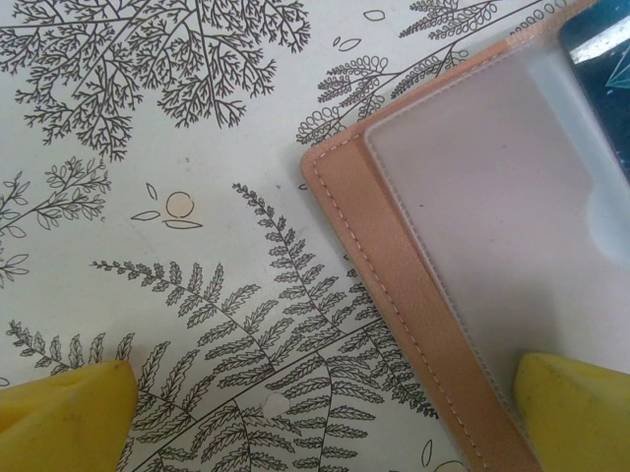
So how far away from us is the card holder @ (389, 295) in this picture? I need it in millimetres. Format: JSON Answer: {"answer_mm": 96}
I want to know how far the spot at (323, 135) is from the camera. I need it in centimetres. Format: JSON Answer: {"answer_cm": 10.1}
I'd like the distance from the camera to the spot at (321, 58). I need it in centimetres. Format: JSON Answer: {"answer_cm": 10.1}
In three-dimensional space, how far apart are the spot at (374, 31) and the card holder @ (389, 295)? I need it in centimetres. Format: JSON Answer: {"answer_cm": 6.9}
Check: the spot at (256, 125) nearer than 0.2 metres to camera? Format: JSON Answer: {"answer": true}
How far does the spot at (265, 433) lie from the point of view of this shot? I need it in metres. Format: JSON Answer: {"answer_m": 0.099}
